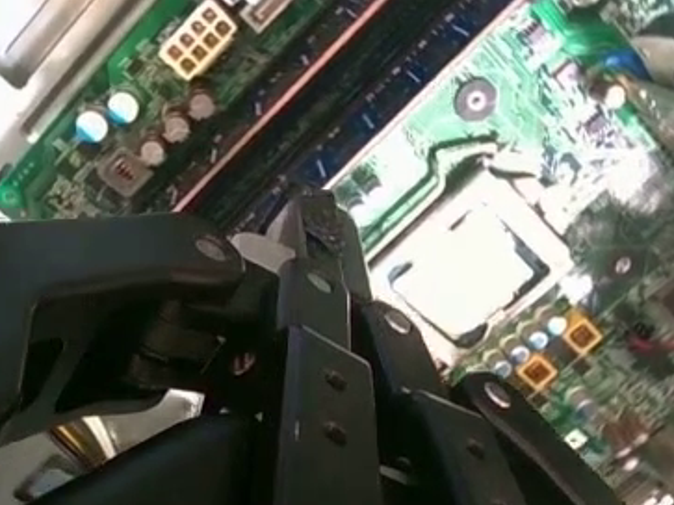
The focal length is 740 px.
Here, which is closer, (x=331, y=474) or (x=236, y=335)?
(x=331, y=474)

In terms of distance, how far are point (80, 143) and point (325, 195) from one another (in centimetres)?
8.0

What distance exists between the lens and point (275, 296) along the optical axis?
111mm

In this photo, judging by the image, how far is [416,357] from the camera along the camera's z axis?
0.119m

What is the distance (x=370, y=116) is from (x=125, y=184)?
69 millimetres

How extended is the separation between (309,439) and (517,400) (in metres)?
0.052

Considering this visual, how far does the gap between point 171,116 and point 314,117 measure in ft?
0.123

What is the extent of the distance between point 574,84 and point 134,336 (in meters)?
0.153

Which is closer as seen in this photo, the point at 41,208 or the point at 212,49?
the point at 212,49

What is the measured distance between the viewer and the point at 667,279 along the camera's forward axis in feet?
0.797

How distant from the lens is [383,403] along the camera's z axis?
0.106 m

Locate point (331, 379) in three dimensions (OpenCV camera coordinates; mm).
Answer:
(-1, 16, 93)

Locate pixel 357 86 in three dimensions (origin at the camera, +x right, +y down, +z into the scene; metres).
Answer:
(0.005, -0.043, 0.194)

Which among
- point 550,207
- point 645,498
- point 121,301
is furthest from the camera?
point 645,498

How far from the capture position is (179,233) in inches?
4.31

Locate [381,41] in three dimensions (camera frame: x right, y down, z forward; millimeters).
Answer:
(11, -54, 190)

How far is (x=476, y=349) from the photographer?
238mm

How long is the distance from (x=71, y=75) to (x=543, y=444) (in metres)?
0.156

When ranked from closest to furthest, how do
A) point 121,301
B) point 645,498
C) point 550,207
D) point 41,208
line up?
point 121,301
point 41,208
point 550,207
point 645,498

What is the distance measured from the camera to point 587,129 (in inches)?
8.50

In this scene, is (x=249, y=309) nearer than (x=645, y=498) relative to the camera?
Yes

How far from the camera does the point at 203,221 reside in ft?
0.384

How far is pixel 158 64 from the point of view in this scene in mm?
188
